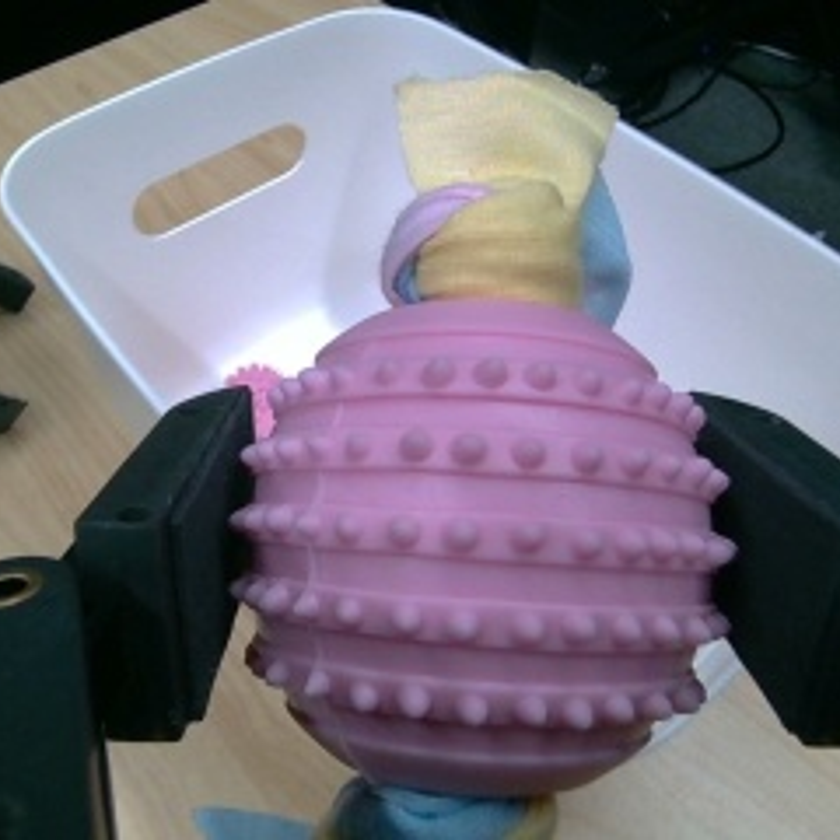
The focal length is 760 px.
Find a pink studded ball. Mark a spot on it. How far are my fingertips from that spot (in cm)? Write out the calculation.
Where the fingertips would meet: at (464, 464), depth ≈ 11.2 cm
Pink studded ball: at (474, 516), depth ≈ 6.7 cm
Forward = object depth − fingertip depth = 6.7 − 11.2 = -4.5 cm
Right of the fingertips ≈ -0.3 cm
Down from the fingertips ≈ 0.2 cm
Straight-line distance = √(forward² + right² + down²) = √((-4.5)² + (-0.3)² + 0.2²) = 4.5 cm
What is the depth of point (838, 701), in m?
0.07
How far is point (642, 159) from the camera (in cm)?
26.0
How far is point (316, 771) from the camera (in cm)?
27.8
